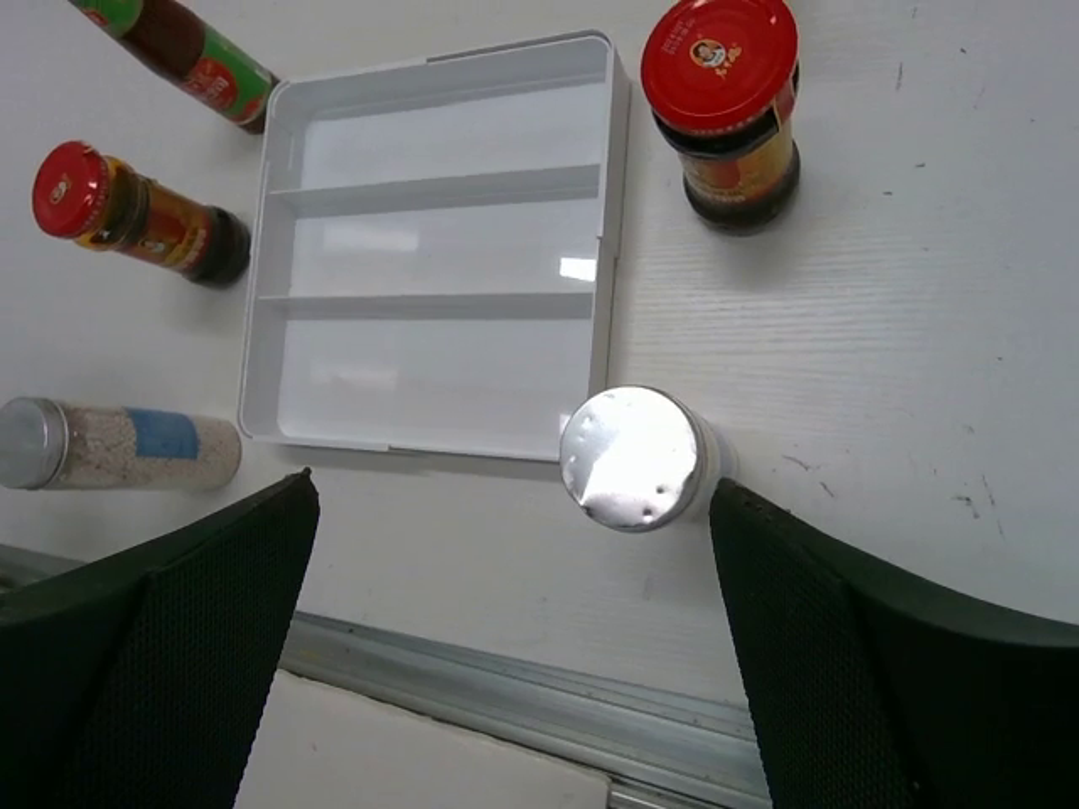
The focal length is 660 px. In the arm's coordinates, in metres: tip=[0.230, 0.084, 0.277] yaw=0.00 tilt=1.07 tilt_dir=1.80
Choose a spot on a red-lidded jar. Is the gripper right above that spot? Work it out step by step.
Red-lidded jar: pixel (720, 58)
Where the gripper would land: (638, 495)
Gap right in the image ≈ 0.035 m
Gap up in the image ≈ 0.185 m
Image right, in the arm's axes = (cos(yaw), sin(yaw)) = (cos(0.00), sin(0.00)) = (1.000, 0.000)
Image up, in the arm's axes = (-sin(yaw), cos(yaw)) = (0.000, 1.000)
Move = gap right × image right + gap up × image up = 0.035 × (1.000, 0.000) + 0.185 × (0.000, 1.000) = (0.035, 0.185) m
Goal = tip + move = (0.230, 0.084) + (0.035, 0.185) = (0.265, 0.269) m
Length of the move = √(0.035² + 0.185²) = 0.188 m
Lined up (within 0.02 m)? 0.188 ≥ 0.02, so no
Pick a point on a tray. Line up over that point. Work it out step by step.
Tray: pixel (440, 219)
Where the gripper would land: (638, 495)
Gap right in the image ≈ -0.175 m
Gap up in the image ≈ 0.198 m
Image right, in the arm's axes = (cos(yaw), sin(yaw)) = (cos(0.00), sin(0.00)) = (1.000, 0.000)
Image up, in the arm's axes = (-sin(yaw), cos(yaw)) = (0.000, 1.000)
Move = gap right × image right + gap up × image up = -0.175 × (1.000, 0.000) + 0.198 × (0.000, 1.000) = (-0.175, 0.198) m
Goal = tip + move = (0.230, 0.084) + (-0.175, 0.198) = (0.055, 0.282) m
Length of the move = √((-0.175)² + 0.198²) = 0.264 m
Lined up to begin with (within 0.02 m)? 0.264 ≥ 0.02, so no
